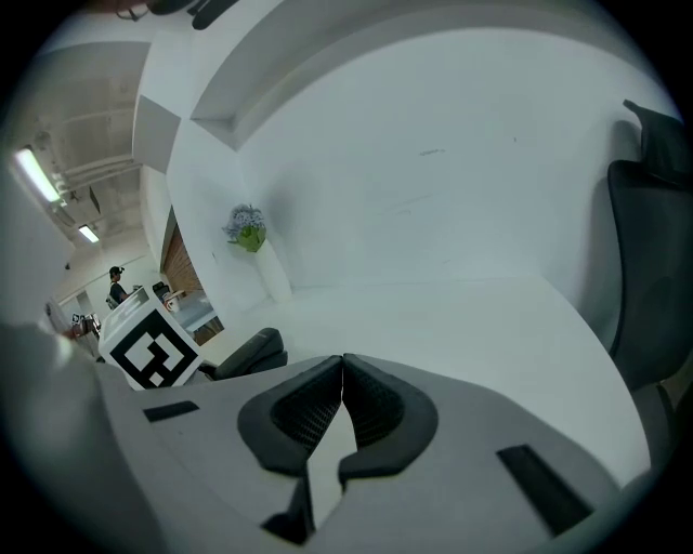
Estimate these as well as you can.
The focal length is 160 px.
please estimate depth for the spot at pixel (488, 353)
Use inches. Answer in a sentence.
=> The depth is 6 in.
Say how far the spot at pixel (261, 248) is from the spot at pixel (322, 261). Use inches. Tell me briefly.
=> ~7 in
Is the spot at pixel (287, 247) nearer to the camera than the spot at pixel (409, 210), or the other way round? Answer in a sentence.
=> Pretty sure it's the spot at pixel (409, 210).
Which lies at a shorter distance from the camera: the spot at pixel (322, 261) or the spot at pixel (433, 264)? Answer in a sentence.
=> The spot at pixel (433, 264) is closest.
